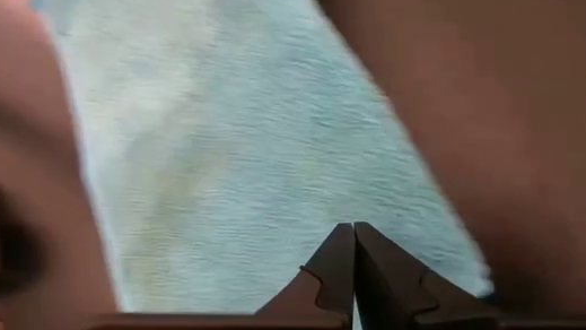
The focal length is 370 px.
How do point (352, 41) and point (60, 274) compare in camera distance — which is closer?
point (352, 41)

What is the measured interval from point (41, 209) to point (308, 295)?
0.25 meters

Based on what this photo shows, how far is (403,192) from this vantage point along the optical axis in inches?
5.09

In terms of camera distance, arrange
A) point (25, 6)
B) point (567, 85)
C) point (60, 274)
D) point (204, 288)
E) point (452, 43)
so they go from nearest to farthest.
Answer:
1. point (567, 85)
2. point (452, 43)
3. point (204, 288)
4. point (60, 274)
5. point (25, 6)

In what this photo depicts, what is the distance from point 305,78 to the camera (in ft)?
0.52

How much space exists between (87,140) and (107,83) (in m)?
0.04

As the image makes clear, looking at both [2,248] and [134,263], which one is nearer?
[134,263]

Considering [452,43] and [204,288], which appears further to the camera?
[204,288]

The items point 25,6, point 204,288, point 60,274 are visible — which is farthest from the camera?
point 25,6

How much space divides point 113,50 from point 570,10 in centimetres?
23.6

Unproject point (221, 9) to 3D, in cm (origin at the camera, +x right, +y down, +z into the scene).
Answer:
(-3.6, -8.0, 19.3)

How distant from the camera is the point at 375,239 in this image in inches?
3.52

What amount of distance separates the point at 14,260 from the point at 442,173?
27.2 cm

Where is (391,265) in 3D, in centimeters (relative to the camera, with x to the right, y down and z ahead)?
(2.0, 2.1, 7.4)

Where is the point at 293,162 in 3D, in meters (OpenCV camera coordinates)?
(0.000, -0.001, 0.154)

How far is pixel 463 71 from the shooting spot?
0.13 meters

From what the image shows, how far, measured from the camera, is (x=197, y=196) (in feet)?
0.58

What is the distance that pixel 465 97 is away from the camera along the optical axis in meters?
0.13

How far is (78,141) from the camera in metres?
0.24

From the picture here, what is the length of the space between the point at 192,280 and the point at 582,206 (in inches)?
6.04

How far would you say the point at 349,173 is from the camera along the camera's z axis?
14.1cm

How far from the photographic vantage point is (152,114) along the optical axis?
0.668 feet

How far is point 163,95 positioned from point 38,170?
0.12 metres
